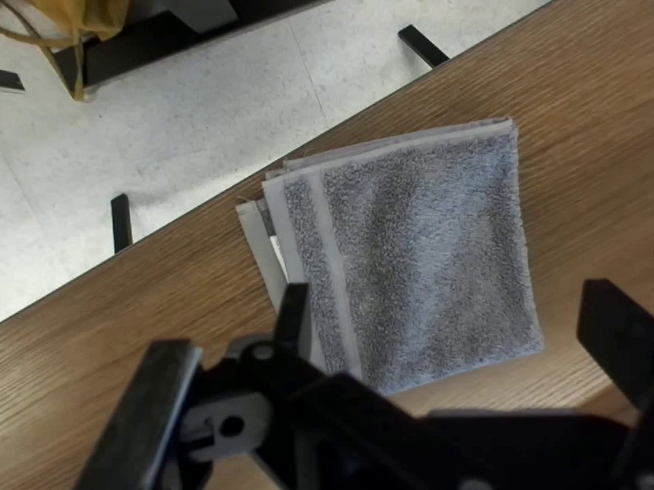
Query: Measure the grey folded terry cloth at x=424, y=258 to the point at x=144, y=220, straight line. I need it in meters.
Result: The grey folded terry cloth at x=424, y=258 and the point at x=144, y=220 sit about 0.850 m from each other.
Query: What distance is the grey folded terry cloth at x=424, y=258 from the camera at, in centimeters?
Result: The distance between the lens and the grey folded terry cloth at x=424, y=258 is 36.6 cm.
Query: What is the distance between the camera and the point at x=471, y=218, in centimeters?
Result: Seen from the camera, the point at x=471, y=218 lies at a depth of 35.5 cm.
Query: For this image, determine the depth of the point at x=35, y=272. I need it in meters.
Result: The z-distance from the camera to the point at x=35, y=272 is 1.100 m.
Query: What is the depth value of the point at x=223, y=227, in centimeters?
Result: The camera sees the point at x=223, y=227 at a depth of 36.4 cm.
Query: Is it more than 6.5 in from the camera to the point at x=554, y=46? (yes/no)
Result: Yes.
